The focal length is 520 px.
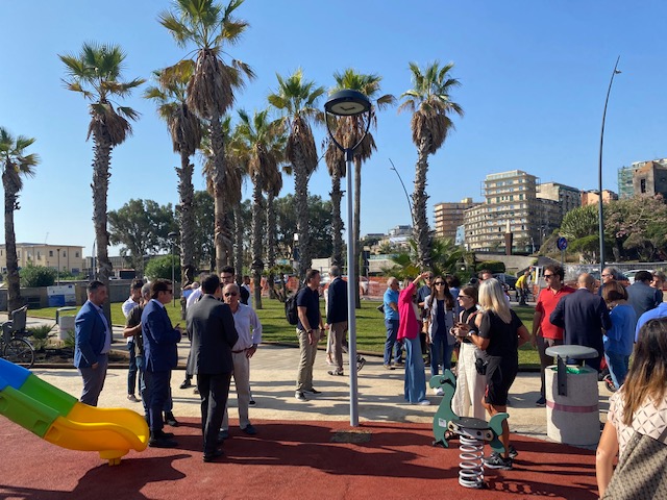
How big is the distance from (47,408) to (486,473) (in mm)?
4278

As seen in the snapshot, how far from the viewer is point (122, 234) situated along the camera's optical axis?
68.6 m

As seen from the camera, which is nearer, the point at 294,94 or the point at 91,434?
the point at 91,434

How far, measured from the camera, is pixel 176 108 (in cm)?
2247

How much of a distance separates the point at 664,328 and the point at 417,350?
5405 mm

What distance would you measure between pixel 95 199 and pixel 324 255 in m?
52.8

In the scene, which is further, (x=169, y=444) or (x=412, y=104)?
(x=412, y=104)

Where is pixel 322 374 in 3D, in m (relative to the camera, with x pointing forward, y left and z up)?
(10.07, 0.21, -2.40)

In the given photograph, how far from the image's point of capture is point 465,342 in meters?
5.68

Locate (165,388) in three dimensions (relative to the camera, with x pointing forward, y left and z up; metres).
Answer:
(6.13, 1.97, -1.62)

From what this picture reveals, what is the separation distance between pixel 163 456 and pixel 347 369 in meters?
5.37

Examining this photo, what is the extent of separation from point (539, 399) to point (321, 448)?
3.60m

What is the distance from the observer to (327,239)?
66625 mm

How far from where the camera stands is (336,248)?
27641 millimetres

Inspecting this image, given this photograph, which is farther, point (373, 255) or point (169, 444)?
point (373, 255)

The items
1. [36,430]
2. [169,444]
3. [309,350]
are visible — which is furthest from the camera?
[309,350]

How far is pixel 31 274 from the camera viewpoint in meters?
40.7

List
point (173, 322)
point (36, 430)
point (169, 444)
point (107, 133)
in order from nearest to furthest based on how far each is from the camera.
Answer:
point (36, 430) → point (169, 444) → point (107, 133) → point (173, 322)

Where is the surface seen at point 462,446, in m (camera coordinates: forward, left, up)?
(5.28, -1.30, -1.98)

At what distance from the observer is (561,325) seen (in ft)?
23.7

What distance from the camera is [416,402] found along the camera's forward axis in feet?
25.1

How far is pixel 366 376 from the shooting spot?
9781mm

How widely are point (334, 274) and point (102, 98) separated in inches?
494
